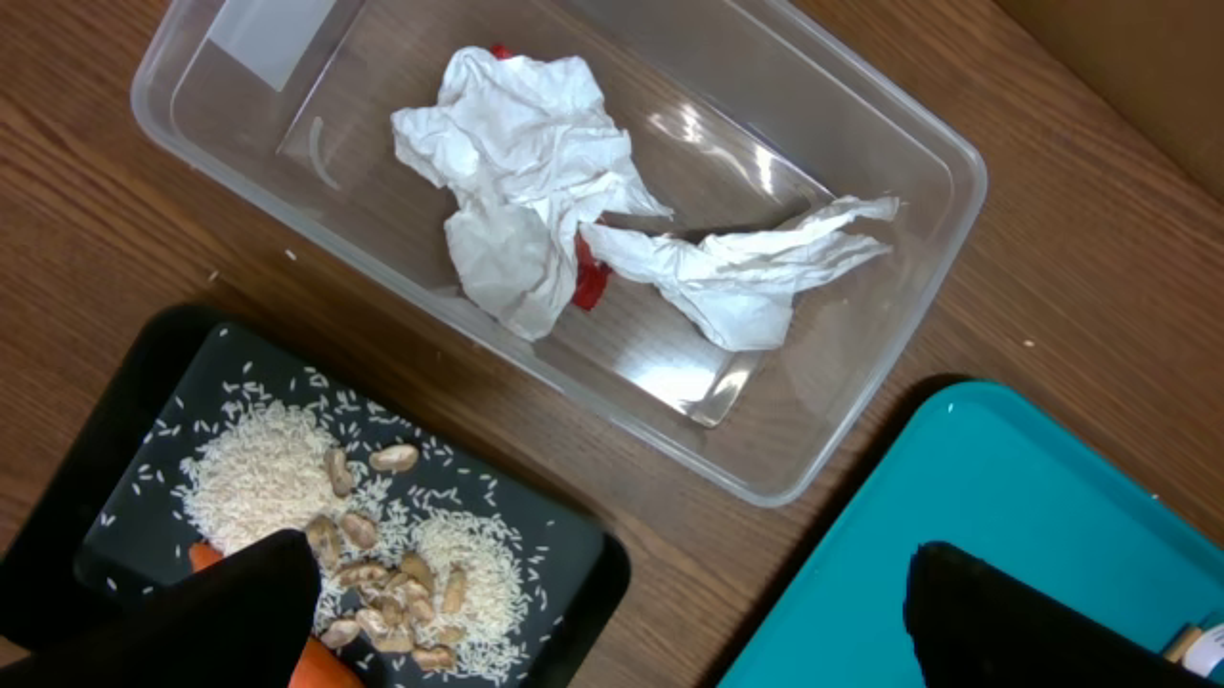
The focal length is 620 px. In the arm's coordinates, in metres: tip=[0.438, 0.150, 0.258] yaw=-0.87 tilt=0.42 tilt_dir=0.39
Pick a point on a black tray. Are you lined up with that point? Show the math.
Black tray: pixel (129, 560)
Spot straight below the gripper: (553, 386)
Error right in the picture ≈ -0.226 m
Error up in the picture ≈ -0.097 m
Picture right, in the arm's axes = (cos(yaw), sin(yaw)) = (cos(-0.87), sin(-0.87)) = (0.645, -0.764)
Picture up, in the arm's axes = (-sin(yaw), cos(yaw)) = (0.764, 0.645)
Move = error right × picture right + error up × picture up = -0.226 × (0.645, -0.764) + (-0.097) × (0.764, 0.645) = (-0.220, 0.110) m
Goal = tip + move = (0.438, 0.150) + (-0.220, 0.110) = (0.218, 0.260) m
Length of the move = √((-0.220)² + 0.110²) = 0.246 m
Lined up (within 0.02 m)? 0.246 ≥ 0.02, so no
